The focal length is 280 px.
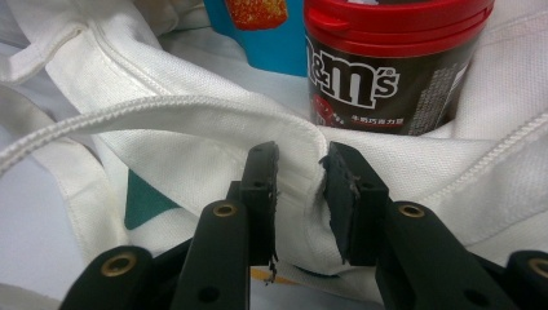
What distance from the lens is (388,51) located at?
0.285 ft

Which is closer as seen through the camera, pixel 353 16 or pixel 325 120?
pixel 353 16

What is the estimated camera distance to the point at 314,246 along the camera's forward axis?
0.100 meters

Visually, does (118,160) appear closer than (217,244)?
No

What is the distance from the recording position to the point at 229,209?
72 mm

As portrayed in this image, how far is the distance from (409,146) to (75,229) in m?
0.148

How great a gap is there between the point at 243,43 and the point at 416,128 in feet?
0.410

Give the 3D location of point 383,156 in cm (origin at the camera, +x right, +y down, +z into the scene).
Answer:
(3.5, 0.1, 9.0)

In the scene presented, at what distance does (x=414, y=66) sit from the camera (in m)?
0.090

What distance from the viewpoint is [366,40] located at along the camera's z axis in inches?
3.42

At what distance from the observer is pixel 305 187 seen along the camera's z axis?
95 mm

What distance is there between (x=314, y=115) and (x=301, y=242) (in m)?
0.061

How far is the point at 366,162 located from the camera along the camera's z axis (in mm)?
82

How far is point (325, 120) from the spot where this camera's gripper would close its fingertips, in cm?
3.1

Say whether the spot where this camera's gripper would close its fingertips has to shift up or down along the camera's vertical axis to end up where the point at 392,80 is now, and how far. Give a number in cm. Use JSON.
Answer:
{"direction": "up", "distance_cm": 3.2}

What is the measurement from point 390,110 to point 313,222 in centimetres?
5.1

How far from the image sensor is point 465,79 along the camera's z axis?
0.383ft

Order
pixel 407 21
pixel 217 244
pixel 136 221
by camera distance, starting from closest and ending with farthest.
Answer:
pixel 217 244, pixel 407 21, pixel 136 221

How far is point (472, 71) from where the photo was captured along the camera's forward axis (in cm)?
11.6

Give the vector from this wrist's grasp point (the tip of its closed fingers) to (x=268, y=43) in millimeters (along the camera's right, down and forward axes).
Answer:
(-12, -77, 64)

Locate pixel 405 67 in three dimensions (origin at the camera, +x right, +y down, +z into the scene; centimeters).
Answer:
(4.3, -2.8, 9.1)

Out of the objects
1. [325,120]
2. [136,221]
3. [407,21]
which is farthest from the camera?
[325,120]

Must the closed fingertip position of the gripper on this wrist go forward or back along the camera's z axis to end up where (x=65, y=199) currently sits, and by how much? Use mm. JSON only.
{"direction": "forward", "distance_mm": 31}

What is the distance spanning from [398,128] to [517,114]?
0.041 metres

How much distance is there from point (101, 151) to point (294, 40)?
0.122 meters

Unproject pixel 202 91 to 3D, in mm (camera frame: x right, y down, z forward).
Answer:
(-23, -21, 92)

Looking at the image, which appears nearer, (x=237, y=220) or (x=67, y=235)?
(x=237, y=220)
